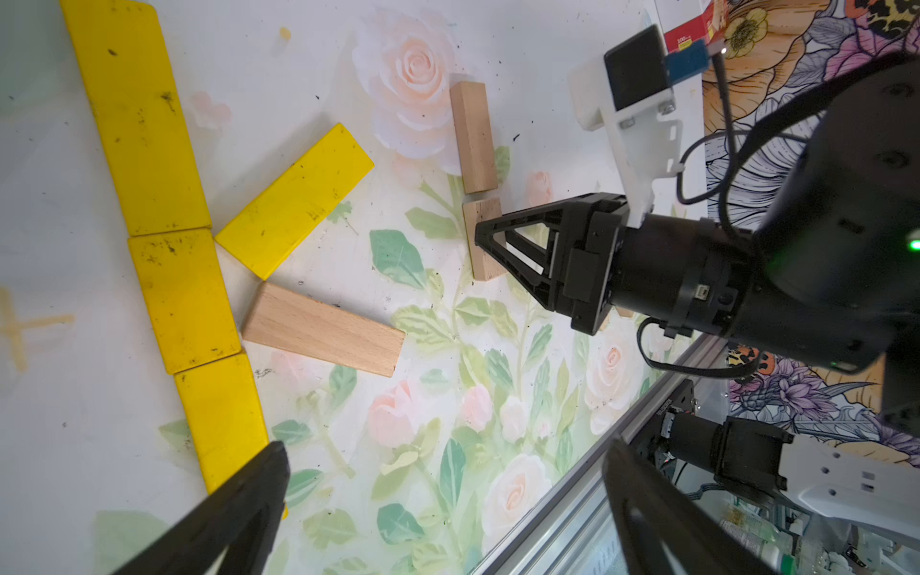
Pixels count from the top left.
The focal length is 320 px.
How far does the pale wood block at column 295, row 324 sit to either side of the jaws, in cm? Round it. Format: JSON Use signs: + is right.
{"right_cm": -8}

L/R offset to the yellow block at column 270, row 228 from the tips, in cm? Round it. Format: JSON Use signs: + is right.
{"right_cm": -9}

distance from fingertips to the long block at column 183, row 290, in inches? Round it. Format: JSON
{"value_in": 6}

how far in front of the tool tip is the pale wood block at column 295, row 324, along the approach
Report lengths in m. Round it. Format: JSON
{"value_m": 0.08}

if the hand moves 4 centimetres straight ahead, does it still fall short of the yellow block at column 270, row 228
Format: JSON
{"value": true}

